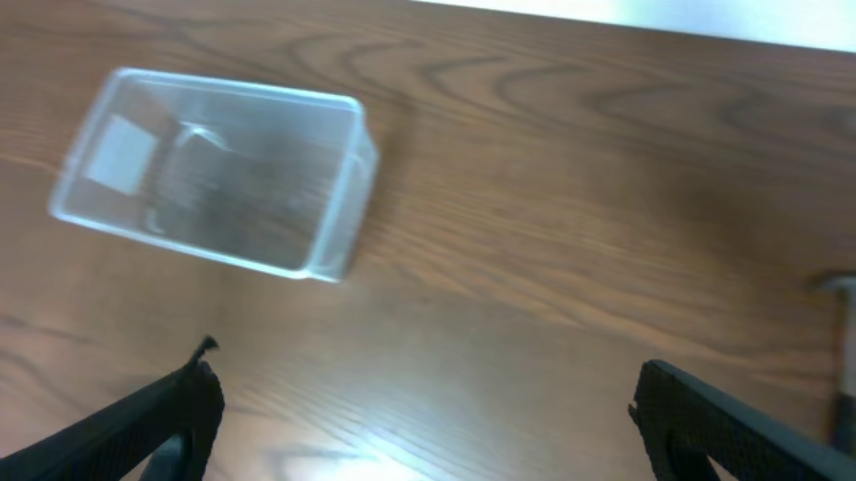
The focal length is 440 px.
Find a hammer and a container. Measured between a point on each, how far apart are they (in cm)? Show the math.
Hammer: at (839, 281), depth ≈ 38.8 cm
Container: at (221, 167), depth ≈ 55.0 cm
Difference in the image plane ≈ 64.6 cm
Depth difference = 55.0 − 38.8 = 16.2 cm
Total distance = √(difference in the image plane² + depth difference²) = √(64.6² + 16.2²) = 66.6 cm
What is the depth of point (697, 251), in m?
0.420
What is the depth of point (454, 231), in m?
0.472
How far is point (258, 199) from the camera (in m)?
0.528
